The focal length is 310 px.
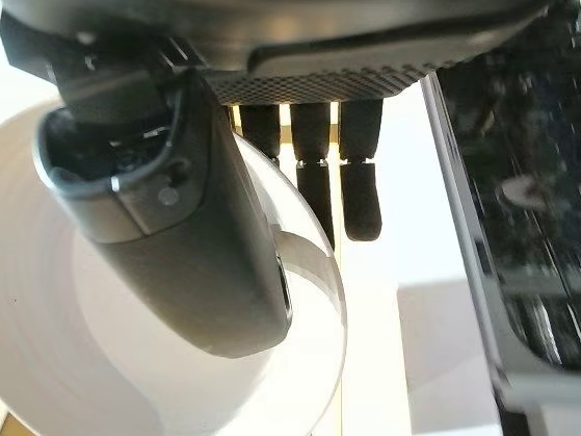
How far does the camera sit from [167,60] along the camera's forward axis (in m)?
0.05

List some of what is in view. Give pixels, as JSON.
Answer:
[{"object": "plate", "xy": [55, 366]}]

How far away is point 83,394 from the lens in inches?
5.61

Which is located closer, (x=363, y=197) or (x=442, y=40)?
(x=442, y=40)

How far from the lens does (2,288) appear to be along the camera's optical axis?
131mm

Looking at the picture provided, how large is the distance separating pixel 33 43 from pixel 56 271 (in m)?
0.13

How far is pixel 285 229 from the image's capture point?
121mm

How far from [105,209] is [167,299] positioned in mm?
27

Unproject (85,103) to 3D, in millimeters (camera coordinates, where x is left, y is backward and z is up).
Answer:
(32, -49, 18)

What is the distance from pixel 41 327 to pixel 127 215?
13.4cm

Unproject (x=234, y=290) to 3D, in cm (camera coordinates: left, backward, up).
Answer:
(1.3, -7.2, -1.7)

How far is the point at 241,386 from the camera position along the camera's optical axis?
5.16 inches

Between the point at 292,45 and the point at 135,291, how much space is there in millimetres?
59

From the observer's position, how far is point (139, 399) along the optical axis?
0.14 m

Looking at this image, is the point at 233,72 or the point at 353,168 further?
the point at 353,168

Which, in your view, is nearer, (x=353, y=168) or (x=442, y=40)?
(x=442, y=40)

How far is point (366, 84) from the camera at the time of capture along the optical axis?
7.3 centimetres

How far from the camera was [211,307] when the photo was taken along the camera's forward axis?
74 millimetres
